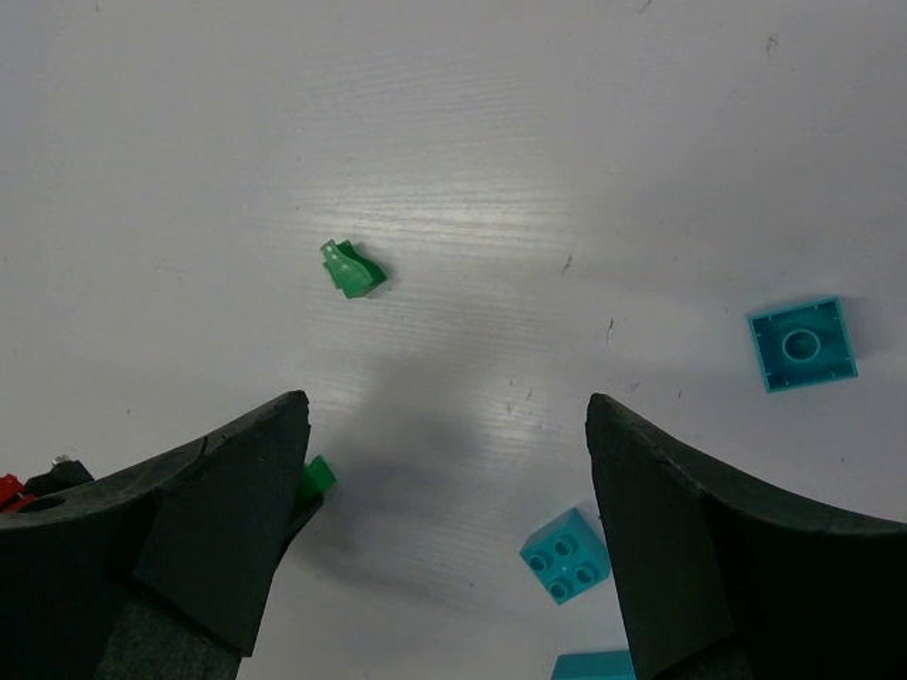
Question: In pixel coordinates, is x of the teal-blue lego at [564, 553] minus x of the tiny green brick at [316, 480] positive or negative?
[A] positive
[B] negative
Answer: [A]

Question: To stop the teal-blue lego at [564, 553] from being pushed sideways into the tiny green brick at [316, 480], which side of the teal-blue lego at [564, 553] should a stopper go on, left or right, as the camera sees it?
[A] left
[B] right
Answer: [A]

